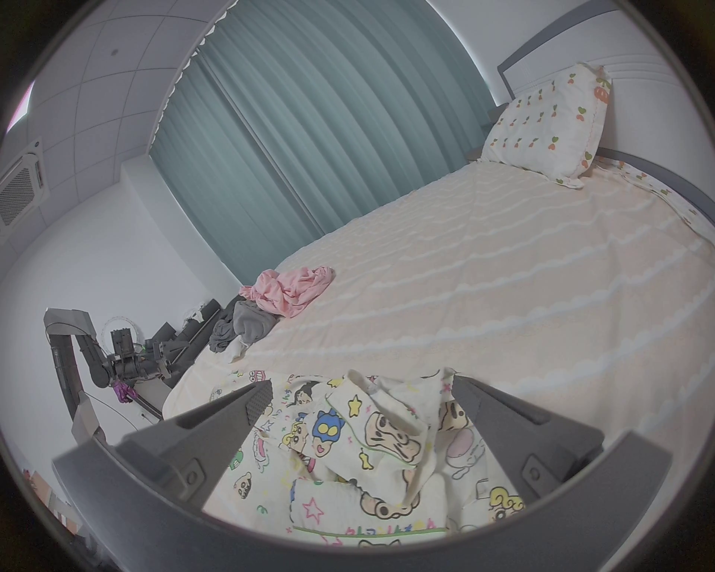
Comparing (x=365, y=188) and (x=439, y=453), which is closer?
(x=439, y=453)

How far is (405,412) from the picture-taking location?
0.475 feet

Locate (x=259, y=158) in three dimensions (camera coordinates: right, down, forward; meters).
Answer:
(-0.862, -1.121, 1.389)

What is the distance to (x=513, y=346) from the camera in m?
0.17

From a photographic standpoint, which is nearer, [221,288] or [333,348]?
[333,348]

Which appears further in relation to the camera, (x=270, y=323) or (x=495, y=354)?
(x=270, y=323)

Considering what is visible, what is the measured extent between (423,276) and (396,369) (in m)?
0.19

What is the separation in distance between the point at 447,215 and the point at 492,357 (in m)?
0.44

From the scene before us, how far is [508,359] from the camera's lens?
0.524 feet

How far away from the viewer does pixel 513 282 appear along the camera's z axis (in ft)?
0.73

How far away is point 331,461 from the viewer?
0.505 ft

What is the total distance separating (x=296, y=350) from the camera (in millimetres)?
395

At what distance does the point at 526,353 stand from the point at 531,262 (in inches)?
5.94

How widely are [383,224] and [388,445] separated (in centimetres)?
78.1

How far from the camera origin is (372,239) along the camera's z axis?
0.71m

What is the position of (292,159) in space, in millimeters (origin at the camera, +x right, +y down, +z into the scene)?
(-535, -1038, 1368)

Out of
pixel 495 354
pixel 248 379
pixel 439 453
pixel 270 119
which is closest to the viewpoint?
pixel 439 453

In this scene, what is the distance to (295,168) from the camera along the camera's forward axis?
1.41 metres

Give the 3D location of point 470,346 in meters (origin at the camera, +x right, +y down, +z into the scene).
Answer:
(0.132, 0.070, 0.199)

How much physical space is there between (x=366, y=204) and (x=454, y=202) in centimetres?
104.4

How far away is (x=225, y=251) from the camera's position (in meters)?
2.18

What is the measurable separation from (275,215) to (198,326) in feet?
5.46

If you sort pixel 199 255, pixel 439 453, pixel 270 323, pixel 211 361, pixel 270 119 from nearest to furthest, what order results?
pixel 439 453 → pixel 270 323 → pixel 211 361 → pixel 270 119 → pixel 199 255
